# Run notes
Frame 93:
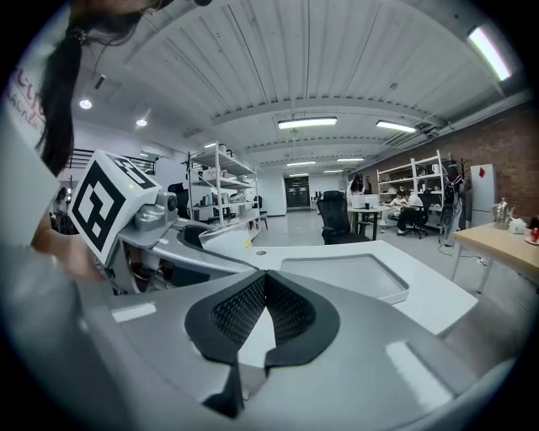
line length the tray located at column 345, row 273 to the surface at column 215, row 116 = 3.03 meters.
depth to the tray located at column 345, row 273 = 0.34 meters.
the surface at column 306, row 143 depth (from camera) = 3.55 meters.
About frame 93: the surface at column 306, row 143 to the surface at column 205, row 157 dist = 3.06 meters.
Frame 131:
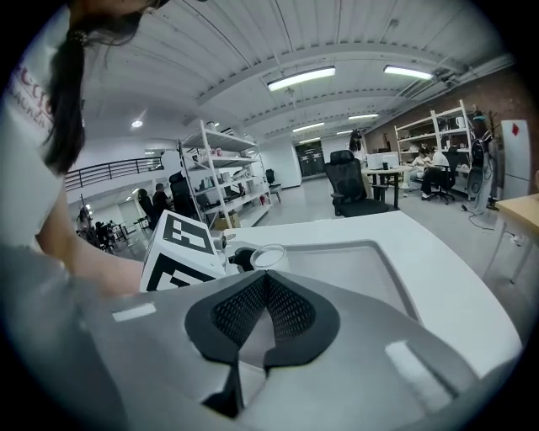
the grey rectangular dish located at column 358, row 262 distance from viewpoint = 0.20 meters.
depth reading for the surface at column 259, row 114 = 3.13 meters.
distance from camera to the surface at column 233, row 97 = 2.08 meters.
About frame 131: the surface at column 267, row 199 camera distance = 3.84 meters.
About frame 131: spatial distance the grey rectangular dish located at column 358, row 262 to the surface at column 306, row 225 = 0.26 meters.
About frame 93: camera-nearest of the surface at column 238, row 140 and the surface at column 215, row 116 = The surface at column 215, row 116.
